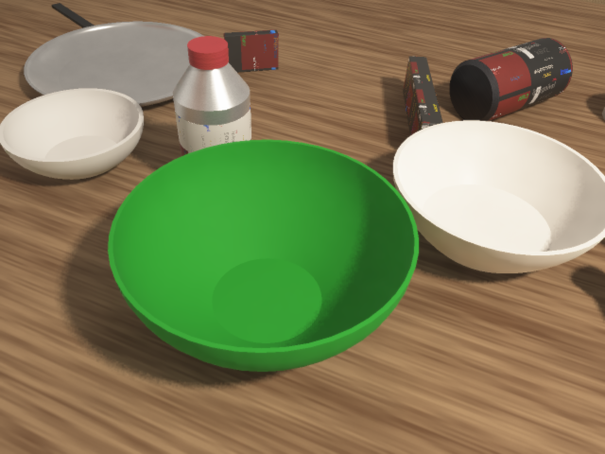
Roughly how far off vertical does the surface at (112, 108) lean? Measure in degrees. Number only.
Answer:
28
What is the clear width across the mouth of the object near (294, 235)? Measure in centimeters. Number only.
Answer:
18.4
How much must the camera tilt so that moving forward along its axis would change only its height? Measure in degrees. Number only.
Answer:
48
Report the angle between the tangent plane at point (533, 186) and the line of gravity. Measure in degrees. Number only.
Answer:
38
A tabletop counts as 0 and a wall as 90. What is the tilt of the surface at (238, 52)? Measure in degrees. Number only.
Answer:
90
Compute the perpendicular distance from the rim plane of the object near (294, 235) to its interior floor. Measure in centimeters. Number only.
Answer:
7.1
